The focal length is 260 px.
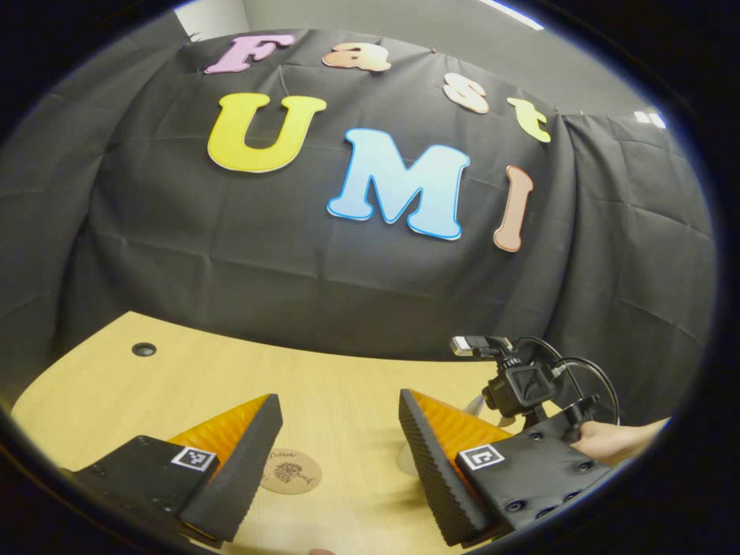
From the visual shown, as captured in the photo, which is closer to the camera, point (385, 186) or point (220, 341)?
point (220, 341)

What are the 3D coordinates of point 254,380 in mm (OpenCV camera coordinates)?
(-238, 249, 454)

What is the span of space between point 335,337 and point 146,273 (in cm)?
66.1

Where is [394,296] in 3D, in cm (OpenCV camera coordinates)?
(7.4, 6.3, 76.3)

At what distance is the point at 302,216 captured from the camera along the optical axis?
684 mm

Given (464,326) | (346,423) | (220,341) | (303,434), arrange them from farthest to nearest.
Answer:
(464,326)
(220,341)
(346,423)
(303,434)

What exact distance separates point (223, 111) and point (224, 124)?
7.0 centimetres

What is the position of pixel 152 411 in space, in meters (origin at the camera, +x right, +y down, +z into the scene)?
(-0.347, 0.252, 0.240)

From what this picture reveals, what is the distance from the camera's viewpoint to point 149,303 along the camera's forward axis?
582 mm

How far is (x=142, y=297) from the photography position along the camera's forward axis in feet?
1.88

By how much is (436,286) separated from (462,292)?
10.4cm

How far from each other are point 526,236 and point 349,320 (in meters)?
0.76

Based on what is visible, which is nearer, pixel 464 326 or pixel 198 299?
pixel 198 299

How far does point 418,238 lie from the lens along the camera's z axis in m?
0.76

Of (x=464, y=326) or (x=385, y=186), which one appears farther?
(x=464, y=326)

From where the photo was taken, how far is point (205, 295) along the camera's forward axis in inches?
25.05

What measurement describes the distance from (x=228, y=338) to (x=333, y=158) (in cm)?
66.2

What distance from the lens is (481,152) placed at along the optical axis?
2.518ft

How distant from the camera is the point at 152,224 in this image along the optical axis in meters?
0.55

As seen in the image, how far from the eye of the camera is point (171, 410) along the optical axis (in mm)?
266

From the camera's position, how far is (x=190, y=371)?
15.58 inches

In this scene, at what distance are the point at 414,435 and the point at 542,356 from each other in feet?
3.64

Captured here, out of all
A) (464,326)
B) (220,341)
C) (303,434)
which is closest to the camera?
(303,434)
